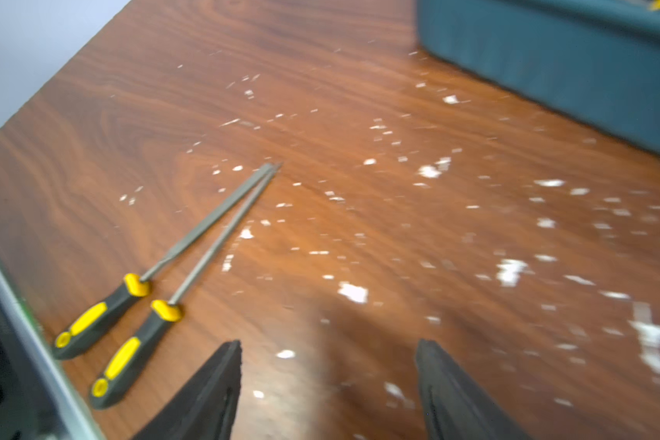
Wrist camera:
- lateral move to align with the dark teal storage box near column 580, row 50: 134 millimeters to the right
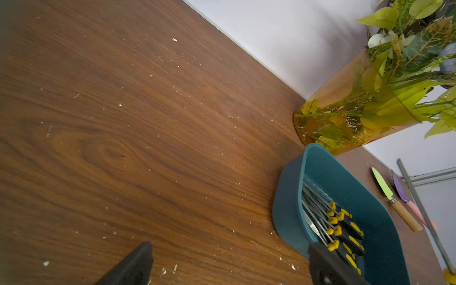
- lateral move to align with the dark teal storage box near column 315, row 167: 164 millimeters to the right
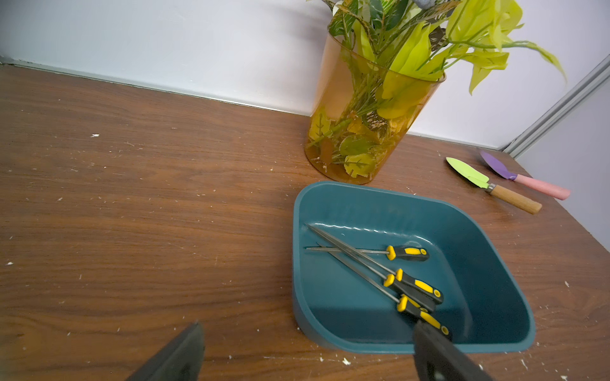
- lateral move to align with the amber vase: 87 millimeters to the right
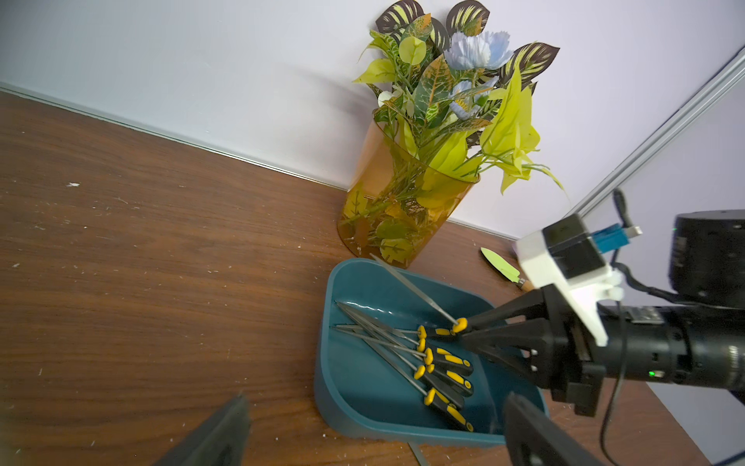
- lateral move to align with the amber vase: 43 millimeters to the right
